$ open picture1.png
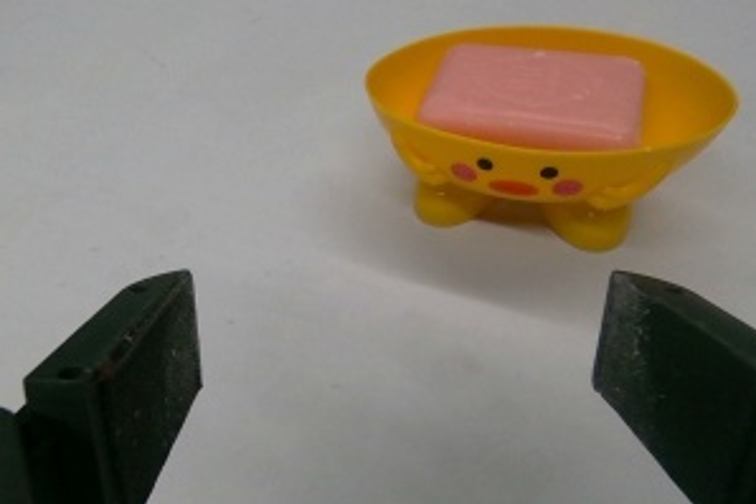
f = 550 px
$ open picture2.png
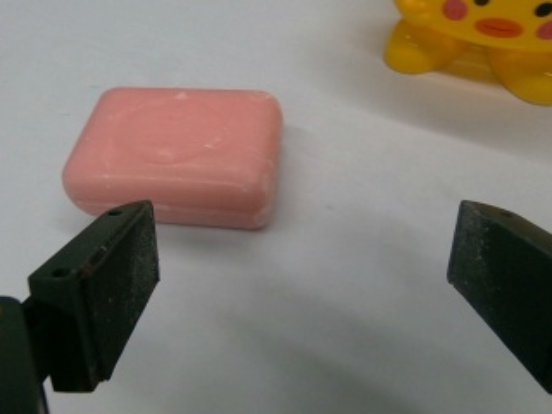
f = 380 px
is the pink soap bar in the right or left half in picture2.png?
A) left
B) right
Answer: A
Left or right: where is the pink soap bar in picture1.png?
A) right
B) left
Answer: A
